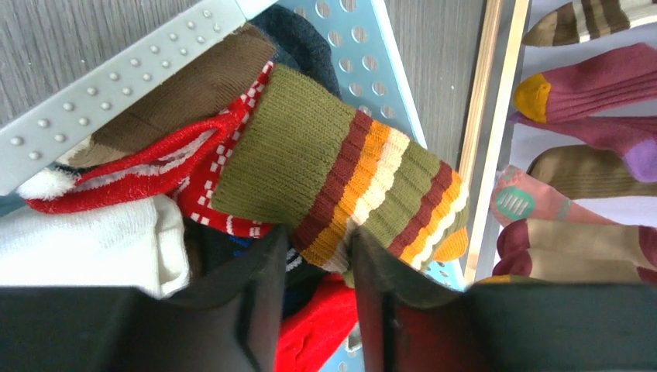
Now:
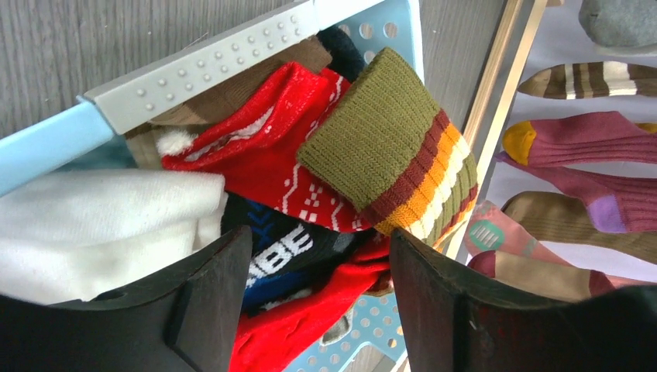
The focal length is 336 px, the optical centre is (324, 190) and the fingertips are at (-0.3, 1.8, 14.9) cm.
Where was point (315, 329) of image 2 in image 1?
[326, 343]
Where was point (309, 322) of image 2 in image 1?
[315, 337]
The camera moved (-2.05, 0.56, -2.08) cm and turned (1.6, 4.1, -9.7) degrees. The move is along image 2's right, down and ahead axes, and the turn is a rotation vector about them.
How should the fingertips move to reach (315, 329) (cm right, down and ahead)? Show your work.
Same point in image 1: (326, 343)
Lens distortion: small
Without the rotation = (326, 343) rotated by (-1.6, -4.1, 9.7) degrees = (275, 351)
Shift in x = 275 - 315 = -40 px
Pixels from centre = 275 - 324 = -49 px
Depth = (focal length · move right - pixels from centre · move ahead) / shift = (336 · (-2.05) - (-49) · (-2.08)) / (-40) = (-688.8 - 101.92) / (-40) = -790.72 / (-40) = 19.8 cm
Right of the camera = (x - centre x) · depth / focal length = (315 - 324) · 19.8 / 336 = -0.5 cm
Down from the camera = (y - centre y) · depth / focal length = (329 - 190) · 19.8 / 336 = 8.2 cm
From the fingertips = (right, down, depth) - fingertips = (-0.5, 8.2, 19.8) - (-0.3, 1.8, 14.9) = (-0.2, 6.4, 4.9) cm
Is that point where the fingertips would close? no
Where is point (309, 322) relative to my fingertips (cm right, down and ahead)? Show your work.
Same point in image 1: (315, 337)
Lens distortion: small
Without the rotation = (315, 337) rotated by (-1.6, -4.1, 9.7) degrees = (265, 344)
Shift in x = 265 - 309 = -44 px
Pixels from centre = 265 - 324 = -59 px
Depth = (focal length · move right - pixels from centre · move ahead) / shift = (336 · (-2.05) - (-59) · (-2.08)) / (-44) = (-688.8 - 122.72) / (-44) = -811.52 / (-44) = 18.4 cm
Right of the camera = (x - centre x) · depth / focal length = (309 - 324) · 18.4 / 336 = -0.8 cm
Down from the camera = (y - centre y) · depth / focal length = (322 - 190) · 18.4 / 336 = 7.2 cm
From the fingertips = (right, down, depth) - fingertips = (-0.8, 7.2, 18.4) - (-0.3, 1.8, 14.9) = (-0.5, 5.4, 3.5) cm
Is that point where the fingertips would close? no
